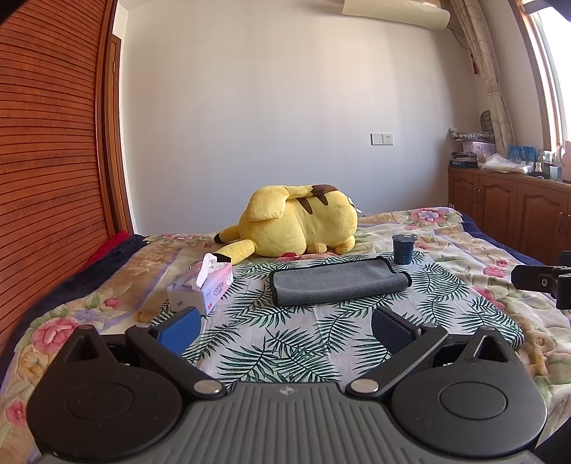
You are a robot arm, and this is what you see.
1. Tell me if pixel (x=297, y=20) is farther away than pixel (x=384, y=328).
yep
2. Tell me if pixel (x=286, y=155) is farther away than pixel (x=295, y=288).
yep
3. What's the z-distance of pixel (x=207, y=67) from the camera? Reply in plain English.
That's 1.49 m.
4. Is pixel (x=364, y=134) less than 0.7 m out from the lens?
nope
